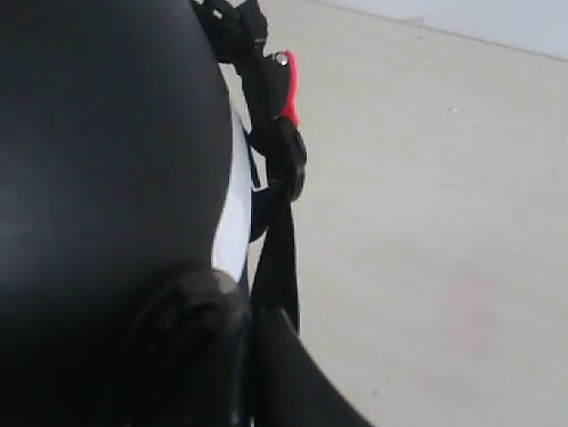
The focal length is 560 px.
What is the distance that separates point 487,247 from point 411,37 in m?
0.243

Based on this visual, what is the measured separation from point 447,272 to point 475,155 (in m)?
0.117

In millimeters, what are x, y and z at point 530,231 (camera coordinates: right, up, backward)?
(198, -14, -469)

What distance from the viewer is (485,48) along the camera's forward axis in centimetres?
56.8

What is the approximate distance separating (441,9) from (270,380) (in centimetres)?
55.0

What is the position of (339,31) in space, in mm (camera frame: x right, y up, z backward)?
(58, 193, -598)

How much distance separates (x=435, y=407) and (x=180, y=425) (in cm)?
37.1

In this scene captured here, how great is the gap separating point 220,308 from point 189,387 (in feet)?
0.081

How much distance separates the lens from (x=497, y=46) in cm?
56.9

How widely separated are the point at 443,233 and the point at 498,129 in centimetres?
12.0

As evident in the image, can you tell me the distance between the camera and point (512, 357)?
0.421 metres

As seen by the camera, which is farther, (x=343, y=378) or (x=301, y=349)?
(x=343, y=378)

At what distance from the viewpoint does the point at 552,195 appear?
48.3 cm

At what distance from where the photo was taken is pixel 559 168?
19.49 inches

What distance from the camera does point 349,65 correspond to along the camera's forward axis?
1.880 feet

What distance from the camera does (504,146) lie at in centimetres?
51.0

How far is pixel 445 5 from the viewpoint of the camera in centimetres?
55.7

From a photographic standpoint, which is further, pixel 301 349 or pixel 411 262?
pixel 411 262

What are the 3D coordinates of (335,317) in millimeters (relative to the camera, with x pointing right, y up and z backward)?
(40, -81, -444)

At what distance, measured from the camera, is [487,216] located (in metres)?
0.478

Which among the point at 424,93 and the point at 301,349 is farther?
the point at 424,93
